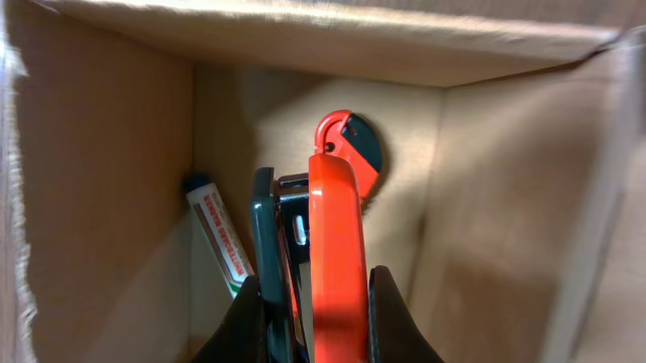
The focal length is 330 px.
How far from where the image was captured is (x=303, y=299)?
75 mm

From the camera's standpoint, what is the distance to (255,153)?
17.7 centimetres

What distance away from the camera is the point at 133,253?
5.54 inches

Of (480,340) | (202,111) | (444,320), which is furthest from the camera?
(202,111)

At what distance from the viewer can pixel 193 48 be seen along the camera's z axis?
13.3cm

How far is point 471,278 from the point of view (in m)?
0.13

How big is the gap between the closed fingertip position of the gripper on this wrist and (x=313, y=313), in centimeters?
3.2

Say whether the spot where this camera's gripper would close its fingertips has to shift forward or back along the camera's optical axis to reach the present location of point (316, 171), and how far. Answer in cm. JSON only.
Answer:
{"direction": "back", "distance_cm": 2.2}

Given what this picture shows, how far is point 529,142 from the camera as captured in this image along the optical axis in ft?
0.34

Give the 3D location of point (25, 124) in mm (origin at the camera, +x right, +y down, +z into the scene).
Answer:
(-79, -15, 87)

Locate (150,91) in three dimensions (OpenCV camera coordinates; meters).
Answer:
(-0.072, -0.038, 0.138)

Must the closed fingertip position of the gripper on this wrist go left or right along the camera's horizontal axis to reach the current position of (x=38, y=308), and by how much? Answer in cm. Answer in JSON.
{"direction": "left", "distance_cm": 8.5}

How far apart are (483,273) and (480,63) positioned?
0.08 metres

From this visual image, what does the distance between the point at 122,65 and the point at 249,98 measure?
2.44 inches

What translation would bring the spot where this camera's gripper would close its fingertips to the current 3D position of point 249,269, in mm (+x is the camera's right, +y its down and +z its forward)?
(-39, 15, 86)

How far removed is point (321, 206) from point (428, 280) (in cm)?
12.6

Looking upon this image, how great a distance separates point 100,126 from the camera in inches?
4.53

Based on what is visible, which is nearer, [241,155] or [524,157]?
[524,157]

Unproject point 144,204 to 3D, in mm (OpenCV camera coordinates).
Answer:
(-78, 11, 144)

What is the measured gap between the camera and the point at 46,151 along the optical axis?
0.10m

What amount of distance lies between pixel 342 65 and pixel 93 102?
93 millimetres

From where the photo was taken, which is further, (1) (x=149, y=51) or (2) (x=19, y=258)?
(1) (x=149, y=51)

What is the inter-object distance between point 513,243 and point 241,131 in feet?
0.44

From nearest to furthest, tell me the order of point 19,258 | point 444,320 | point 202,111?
point 19,258, point 444,320, point 202,111

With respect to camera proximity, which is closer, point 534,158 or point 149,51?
point 534,158

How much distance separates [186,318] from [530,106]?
0.668 feet

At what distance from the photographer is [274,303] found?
68 millimetres
